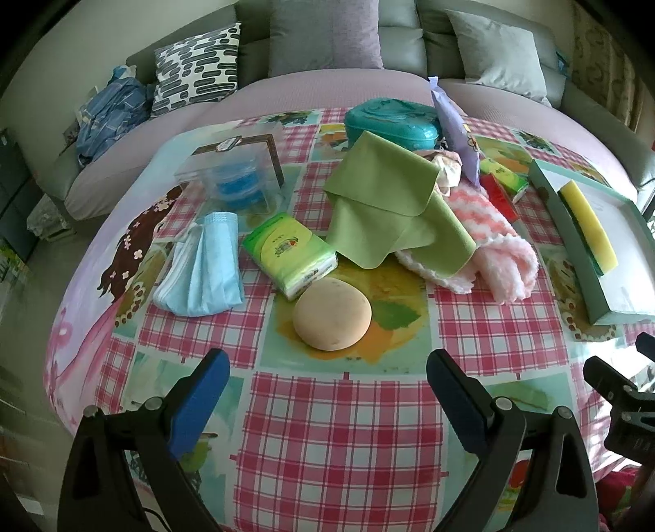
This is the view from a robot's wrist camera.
Looking through the camera, the spot at (362, 410) is about 5.3 in away.
Looking through the camera, the spot at (189, 296) is about 6.5 in away.
Looking through the camera, the spot at (436, 118) is about 6.4 in away.
Looking through the camera, the spot at (503, 181) is about 8.1 in away.
Looking through the camera, the spot at (204, 84) is about 25.5 in away.
